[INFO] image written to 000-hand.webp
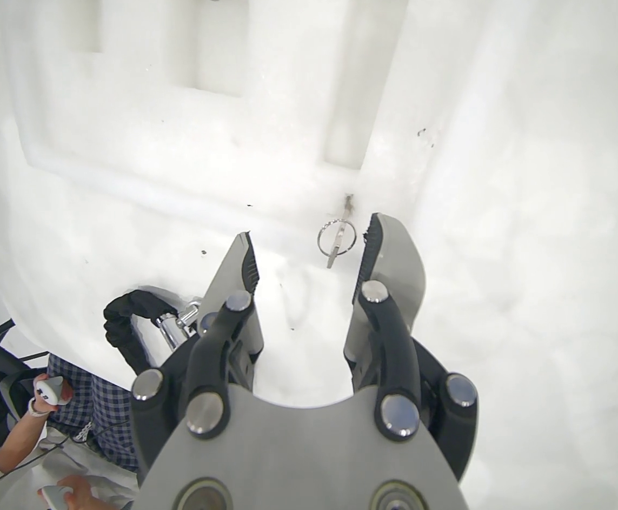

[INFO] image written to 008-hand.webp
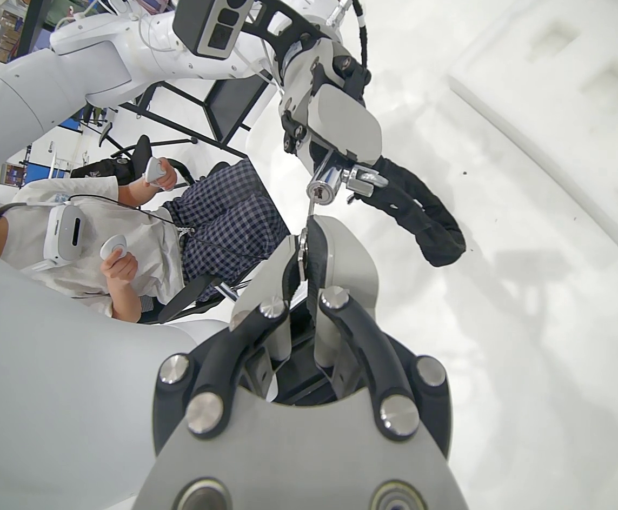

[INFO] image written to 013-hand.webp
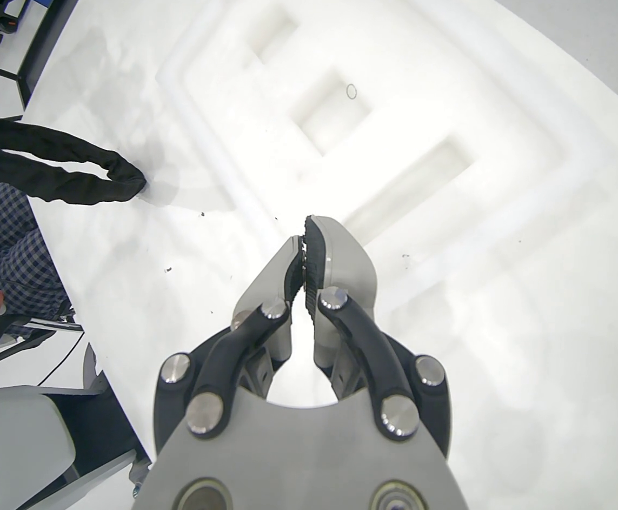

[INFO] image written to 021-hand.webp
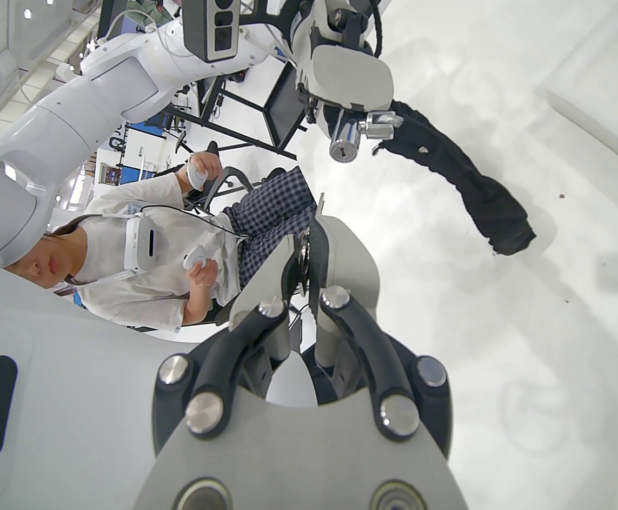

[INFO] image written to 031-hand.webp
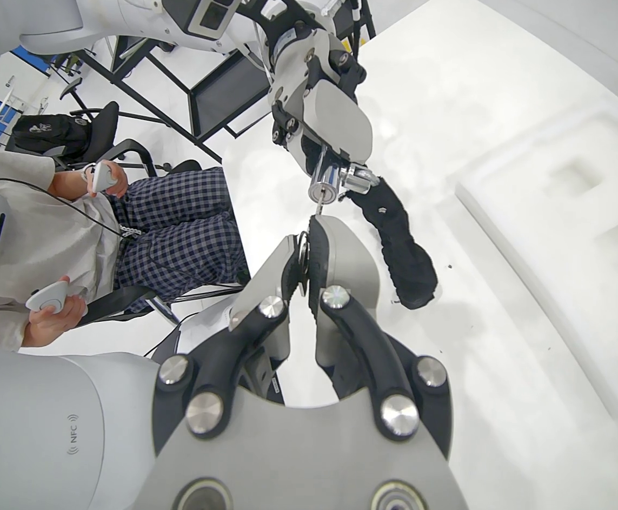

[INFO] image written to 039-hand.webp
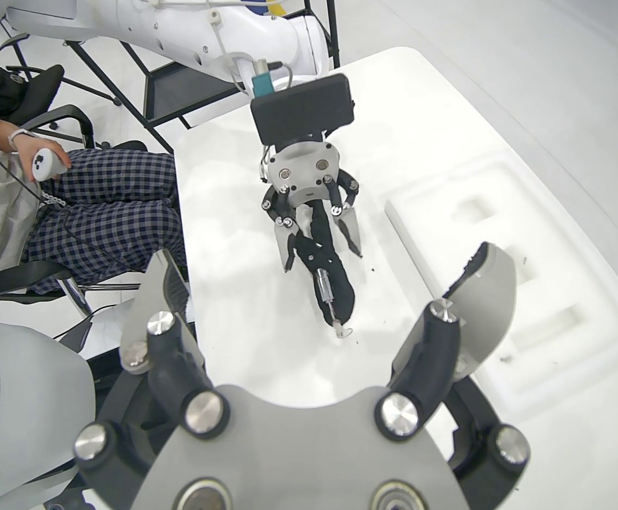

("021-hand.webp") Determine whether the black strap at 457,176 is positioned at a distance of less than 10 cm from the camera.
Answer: No.
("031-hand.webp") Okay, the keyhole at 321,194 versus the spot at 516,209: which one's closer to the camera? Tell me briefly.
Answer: That's the keyhole at 321,194.
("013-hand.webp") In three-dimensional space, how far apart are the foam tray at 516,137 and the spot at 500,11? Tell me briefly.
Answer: Looks like 9.1 cm.
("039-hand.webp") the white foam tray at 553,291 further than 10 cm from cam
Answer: Yes.
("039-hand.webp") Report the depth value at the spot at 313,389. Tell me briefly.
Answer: The spot at 313,389 sits about 35.8 cm away.
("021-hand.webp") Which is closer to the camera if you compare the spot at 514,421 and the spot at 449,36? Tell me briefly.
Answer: That would be the spot at 514,421.
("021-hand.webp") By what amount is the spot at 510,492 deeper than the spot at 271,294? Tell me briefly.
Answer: The spot at 510,492 is 17.1 cm farther back.
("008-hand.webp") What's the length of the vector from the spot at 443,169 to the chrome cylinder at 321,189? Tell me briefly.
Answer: My estimate is 29.0 cm.
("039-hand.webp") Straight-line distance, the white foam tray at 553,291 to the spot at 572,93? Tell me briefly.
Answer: roughly 147.7 cm
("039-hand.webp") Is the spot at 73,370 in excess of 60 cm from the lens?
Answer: No.
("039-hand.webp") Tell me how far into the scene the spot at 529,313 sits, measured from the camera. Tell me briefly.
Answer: I'd estimate 30.9 cm.
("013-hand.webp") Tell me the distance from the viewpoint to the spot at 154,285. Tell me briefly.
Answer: The spot at 154,285 sits about 31.5 cm away.
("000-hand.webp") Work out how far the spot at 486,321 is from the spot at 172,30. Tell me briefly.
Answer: Approximately 27.5 cm.
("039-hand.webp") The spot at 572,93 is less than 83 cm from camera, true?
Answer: No.
